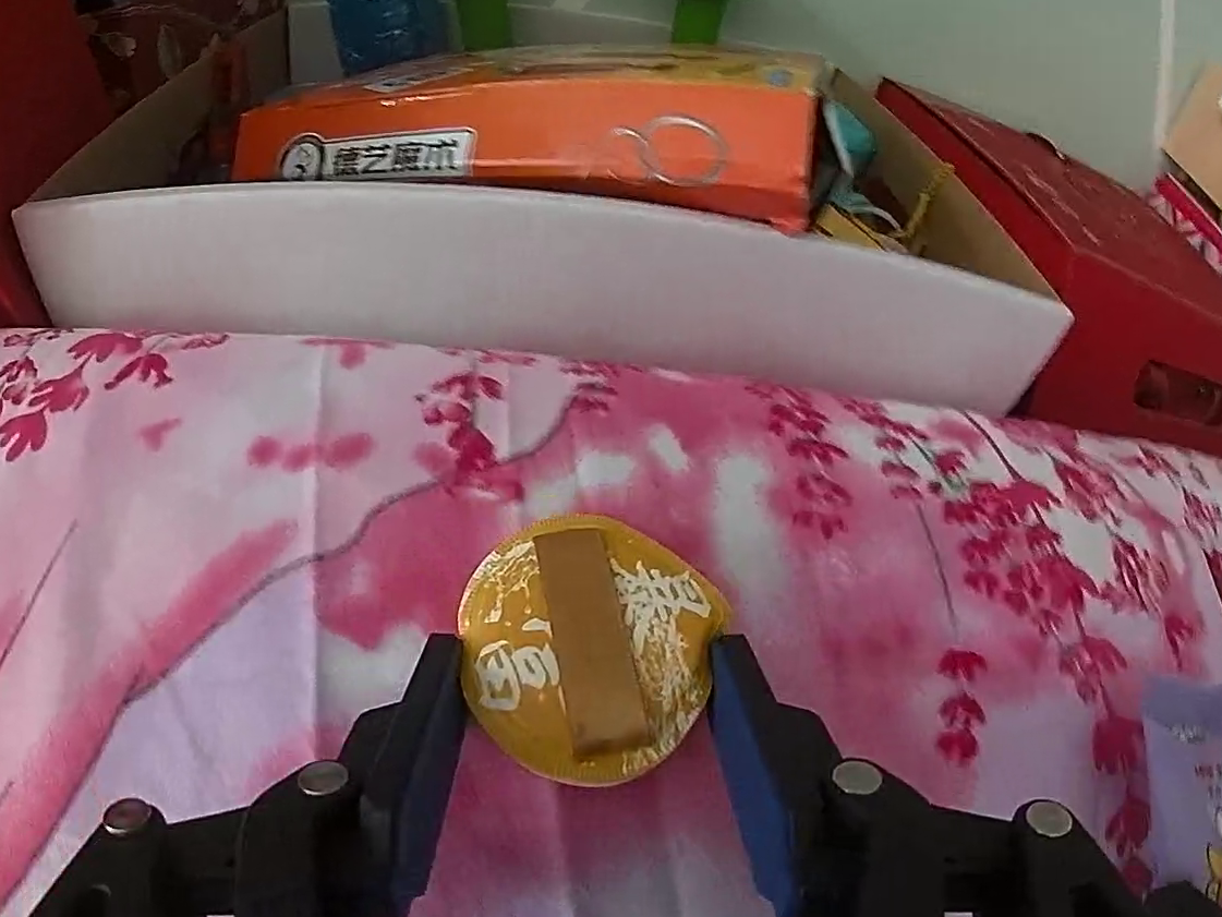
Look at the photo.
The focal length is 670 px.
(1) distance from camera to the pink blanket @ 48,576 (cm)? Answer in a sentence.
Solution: From the lens, the pink blanket @ 48,576 is about 12.4 centimeters away.
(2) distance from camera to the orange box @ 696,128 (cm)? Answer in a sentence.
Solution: From the lens, the orange box @ 696,128 is about 18.0 centimeters away.
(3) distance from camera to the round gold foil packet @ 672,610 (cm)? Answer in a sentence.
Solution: From the lens, the round gold foil packet @ 672,610 is about 12.0 centimeters away.
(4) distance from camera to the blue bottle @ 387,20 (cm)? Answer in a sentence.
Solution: From the lens, the blue bottle @ 387,20 is about 33.4 centimeters away.
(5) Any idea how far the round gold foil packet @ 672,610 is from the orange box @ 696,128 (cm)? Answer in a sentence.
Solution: distance from the round gold foil packet @ 672,610 to the orange box @ 696,128 is roughly 14.5 centimeters
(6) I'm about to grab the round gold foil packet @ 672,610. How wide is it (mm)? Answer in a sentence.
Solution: A gripper closing on the round gold foil packet @ 672,610 needs an opening of about 48 millimeters.
